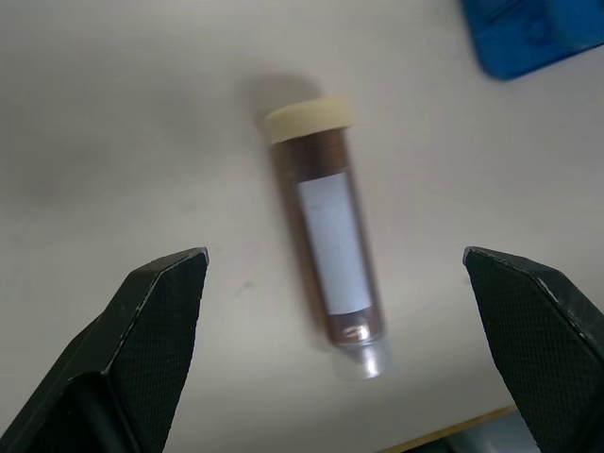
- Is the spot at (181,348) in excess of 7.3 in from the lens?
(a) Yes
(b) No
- b
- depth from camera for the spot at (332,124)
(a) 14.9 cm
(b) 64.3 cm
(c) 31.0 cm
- a
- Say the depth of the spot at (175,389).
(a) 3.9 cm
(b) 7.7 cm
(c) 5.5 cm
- b
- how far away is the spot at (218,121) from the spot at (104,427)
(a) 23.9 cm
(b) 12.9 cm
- b
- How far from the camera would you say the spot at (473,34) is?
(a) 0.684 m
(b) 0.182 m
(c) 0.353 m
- b
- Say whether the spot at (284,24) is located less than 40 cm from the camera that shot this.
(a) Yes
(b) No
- a
